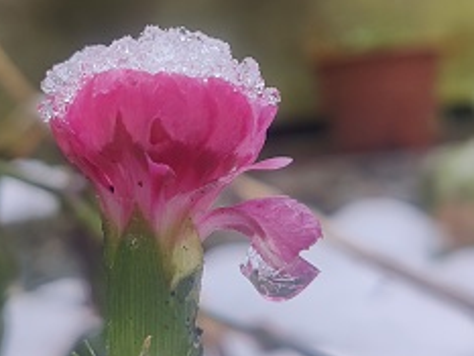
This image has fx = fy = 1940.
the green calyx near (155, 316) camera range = 24.5 centimeters.
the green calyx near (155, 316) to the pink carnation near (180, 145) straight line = 2.4 centimeters.
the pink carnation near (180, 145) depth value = 23.4 centimeters.
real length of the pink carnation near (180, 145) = 4.0 centimeters.
